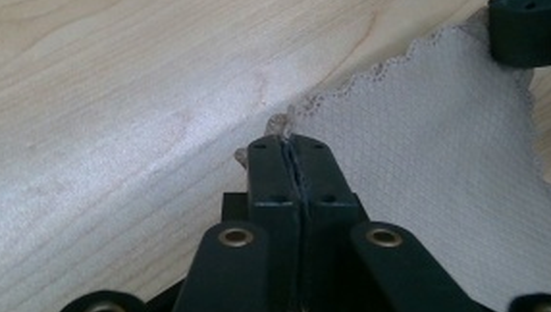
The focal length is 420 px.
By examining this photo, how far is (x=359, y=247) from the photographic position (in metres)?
0.070

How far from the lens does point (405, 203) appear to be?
0.472ft

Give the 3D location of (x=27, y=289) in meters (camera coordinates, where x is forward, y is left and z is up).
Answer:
(0.110, 0.068, -0.037)

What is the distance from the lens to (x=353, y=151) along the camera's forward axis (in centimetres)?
13.1

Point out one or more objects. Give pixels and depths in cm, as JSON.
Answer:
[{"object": "cloth", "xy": [434, 135], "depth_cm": 15.0}]

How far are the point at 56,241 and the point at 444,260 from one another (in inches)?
4.79

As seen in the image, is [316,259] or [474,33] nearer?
[316,259]

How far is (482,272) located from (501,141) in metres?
0.052

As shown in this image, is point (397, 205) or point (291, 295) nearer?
point (291, 295)

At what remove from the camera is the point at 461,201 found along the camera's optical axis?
6.13 inches

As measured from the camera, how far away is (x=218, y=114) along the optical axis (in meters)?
0.146

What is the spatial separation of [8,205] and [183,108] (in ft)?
0.202

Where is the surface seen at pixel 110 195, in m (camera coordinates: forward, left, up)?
(0.125, 0.051, -0.012)

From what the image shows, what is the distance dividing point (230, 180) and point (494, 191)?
0.102 m

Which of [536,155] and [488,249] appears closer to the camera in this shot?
[488,249]

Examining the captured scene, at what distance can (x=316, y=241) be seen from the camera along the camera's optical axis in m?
0.079

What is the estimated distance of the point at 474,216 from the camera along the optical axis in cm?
15.7

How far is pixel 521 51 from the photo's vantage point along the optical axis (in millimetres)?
140
